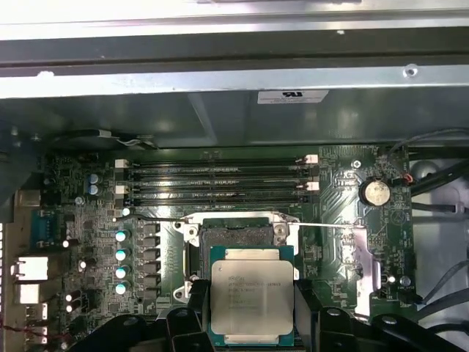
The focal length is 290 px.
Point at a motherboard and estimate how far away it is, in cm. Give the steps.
Pixel: (133, 220)
Edges: (28, 249), (412, 227)
Apparent size = √((412 − 28)² + (249 − 227)²) = 385 px
Physical size ≈ 30.3 cm
Depth = focal length × physical size / apparent size = 290 × 30.3 / 385 = 22.8 cm
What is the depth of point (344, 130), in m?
0.196
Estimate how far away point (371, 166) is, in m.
0.235
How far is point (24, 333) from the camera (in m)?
0.215
